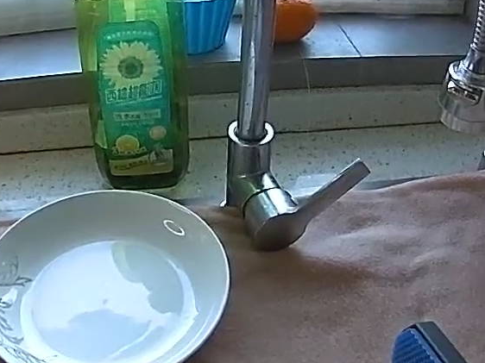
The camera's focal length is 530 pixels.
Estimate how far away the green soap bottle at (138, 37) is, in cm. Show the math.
Real size ≈ 8.8 cm
Edge pixels: (78, 41), (185, 34)
Size in pixels = √((185 − 78)² + (41 − 34)²) = 107 px
Distance from the camera = focal length × real size / size in pixels = 530 × 8.8 / 107 = 43.6 cm
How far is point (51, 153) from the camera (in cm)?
57.6
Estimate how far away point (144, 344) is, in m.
0.35
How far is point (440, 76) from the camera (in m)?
0.56
